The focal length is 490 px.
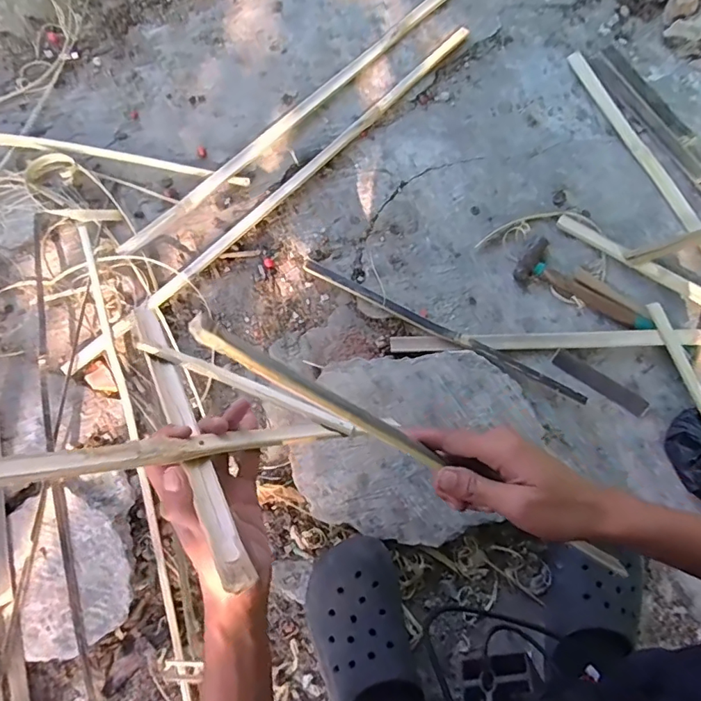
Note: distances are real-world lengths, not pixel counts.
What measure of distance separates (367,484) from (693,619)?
1.525 ft

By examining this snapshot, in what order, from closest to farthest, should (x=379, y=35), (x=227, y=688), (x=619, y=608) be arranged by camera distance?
(x=227, y=688)
(x=619, y=608)
(x=379, y=35)

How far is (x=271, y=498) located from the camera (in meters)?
0.661

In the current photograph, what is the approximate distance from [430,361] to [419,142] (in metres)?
0.428

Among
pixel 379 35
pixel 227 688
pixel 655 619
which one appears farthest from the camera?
pixel 379 35

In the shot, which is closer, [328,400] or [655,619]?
[328,400]

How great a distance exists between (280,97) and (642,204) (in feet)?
2.157

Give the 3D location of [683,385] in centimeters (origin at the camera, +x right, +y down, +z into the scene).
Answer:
(48.3, 5.1, 70.6)

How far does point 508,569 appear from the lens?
0.658 meters

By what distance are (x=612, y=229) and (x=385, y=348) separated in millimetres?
439

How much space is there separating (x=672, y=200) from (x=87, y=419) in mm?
994

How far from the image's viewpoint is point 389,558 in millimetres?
616

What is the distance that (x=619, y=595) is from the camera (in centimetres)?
60.2

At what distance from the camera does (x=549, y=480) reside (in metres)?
0.363

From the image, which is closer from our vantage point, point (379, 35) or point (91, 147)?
point (91, 147)

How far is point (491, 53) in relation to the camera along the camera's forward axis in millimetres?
918

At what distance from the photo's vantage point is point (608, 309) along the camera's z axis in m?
0.752

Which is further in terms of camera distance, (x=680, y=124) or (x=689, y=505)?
(x=680, y=124)

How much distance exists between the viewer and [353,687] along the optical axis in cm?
54.3

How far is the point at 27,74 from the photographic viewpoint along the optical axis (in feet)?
2.899

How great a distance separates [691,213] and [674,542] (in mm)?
677

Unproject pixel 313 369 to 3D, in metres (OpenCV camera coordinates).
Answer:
(-0.054, 0.028, 0.718)

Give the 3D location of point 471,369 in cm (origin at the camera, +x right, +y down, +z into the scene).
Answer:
(16.6, 2.6, 66.6)
